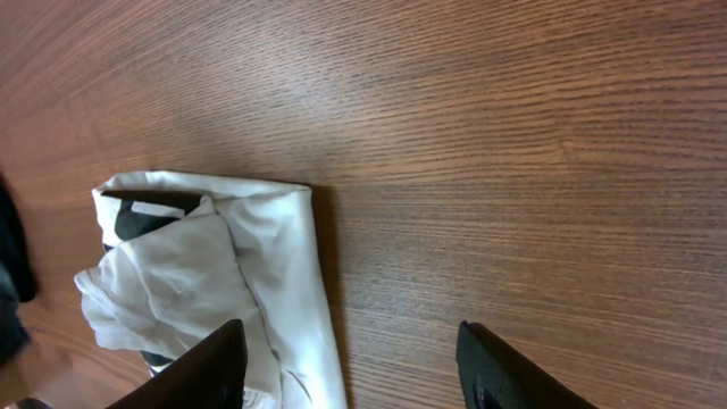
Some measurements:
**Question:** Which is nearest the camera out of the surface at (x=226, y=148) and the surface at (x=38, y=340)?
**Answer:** the surface at (x=226, y=148)

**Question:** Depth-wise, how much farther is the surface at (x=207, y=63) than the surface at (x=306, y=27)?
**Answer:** ~1.6 inches

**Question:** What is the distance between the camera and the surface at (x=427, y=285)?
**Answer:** ~8.2 inches

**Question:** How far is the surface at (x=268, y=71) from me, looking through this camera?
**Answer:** ~8.4 inches

